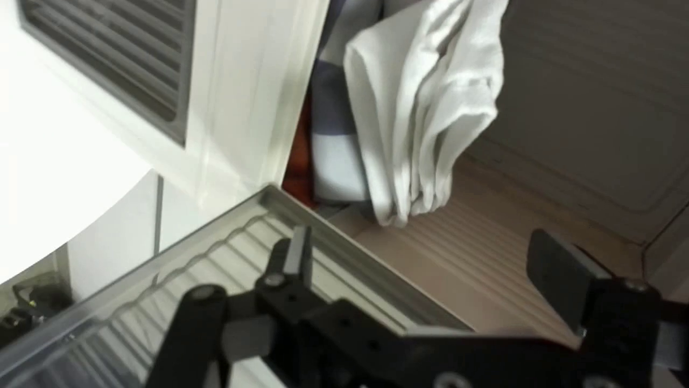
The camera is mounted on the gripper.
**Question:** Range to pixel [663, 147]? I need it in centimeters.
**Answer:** 34.8

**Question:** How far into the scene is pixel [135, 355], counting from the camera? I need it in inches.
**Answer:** 5.9

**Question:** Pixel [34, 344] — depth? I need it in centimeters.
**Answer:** 14.4

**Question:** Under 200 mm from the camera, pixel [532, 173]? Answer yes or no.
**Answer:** no

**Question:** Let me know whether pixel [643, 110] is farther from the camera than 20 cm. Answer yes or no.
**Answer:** yes

